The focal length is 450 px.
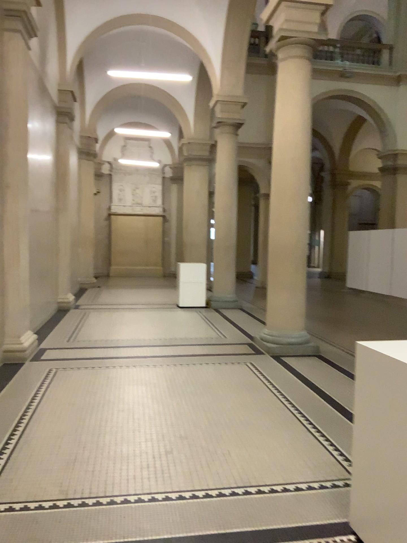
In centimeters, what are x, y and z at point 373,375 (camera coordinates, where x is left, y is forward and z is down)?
(-79, 212, 49)

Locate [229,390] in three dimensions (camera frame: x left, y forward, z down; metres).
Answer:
(-0.24, 4.52, 1.20)

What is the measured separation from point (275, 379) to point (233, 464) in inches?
75.6

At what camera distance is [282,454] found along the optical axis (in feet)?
10.5

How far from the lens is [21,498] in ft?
8.52

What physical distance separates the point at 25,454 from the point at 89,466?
1.66 ft

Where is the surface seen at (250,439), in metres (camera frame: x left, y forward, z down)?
(-0.35, 3.42, 1.27)

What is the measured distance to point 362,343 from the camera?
2.29m

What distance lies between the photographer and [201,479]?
2.83 meters

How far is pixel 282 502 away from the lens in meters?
2.60

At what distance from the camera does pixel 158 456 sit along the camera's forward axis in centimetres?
312

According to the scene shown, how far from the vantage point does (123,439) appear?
3.38 metres

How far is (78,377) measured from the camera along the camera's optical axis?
4789mm

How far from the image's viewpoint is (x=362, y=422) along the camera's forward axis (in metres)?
2.23
